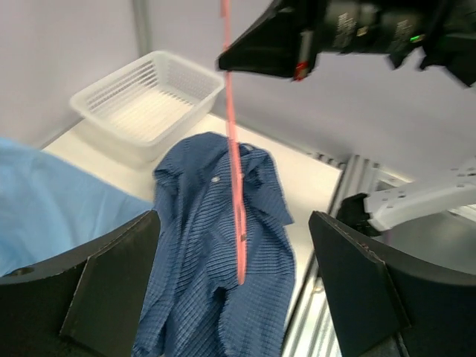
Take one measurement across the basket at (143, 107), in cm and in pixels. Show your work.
True size ≈ 38.9 cm
Edges: (89, 142), (212, 71)
Apparent size = sqrt((212 - 89)^2 + (142 - 71)^2) = 142 px
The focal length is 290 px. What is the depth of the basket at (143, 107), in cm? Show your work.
Depth = focal length * true size / apparent size = 290 * 38.9 / 142 = 79.4 cm
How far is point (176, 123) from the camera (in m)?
0.69
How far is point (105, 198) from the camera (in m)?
0.40
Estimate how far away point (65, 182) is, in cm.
32.4
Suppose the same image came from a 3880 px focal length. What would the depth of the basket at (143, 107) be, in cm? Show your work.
Depth = focal length * true size / apparent size = 3880 * 38.9 / 142 = 1062.9 cm
